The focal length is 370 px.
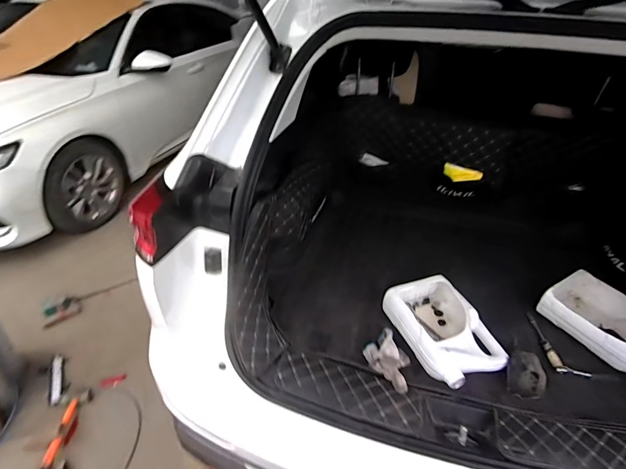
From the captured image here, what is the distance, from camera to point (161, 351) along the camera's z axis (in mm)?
931

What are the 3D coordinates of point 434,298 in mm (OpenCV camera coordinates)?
(377, 197, 1132)

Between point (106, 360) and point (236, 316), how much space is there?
4.350 ft

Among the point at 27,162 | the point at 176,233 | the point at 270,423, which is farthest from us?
the point at 27,162

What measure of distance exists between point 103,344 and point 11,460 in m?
0.55

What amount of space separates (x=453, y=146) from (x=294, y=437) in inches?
39.02

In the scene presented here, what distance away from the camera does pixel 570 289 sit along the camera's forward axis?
118.0 cm

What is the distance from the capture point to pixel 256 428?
0.90 metres

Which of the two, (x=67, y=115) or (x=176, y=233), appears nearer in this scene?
(x=176, y=233)

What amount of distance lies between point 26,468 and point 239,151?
5.247ft

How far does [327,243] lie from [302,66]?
634mm

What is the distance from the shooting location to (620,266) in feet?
3.82

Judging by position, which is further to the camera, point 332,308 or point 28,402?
point 28,402

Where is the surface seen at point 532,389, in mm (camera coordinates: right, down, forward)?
(542, 382, 899)

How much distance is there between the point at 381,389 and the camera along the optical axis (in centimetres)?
86.1

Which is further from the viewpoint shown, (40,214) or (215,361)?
(40,214)

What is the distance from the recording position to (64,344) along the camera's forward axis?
1920 mm

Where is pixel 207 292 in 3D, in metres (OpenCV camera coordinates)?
(-0.250, 0.139, 0.898)

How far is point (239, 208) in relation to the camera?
80.0 centimetres

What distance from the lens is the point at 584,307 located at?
1136 millimetres

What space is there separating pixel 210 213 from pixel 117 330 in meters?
1.55

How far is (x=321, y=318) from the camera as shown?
111.5 cm

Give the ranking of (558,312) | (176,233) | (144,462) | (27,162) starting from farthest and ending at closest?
(27,162), (144,462), (558,312), (176,233)
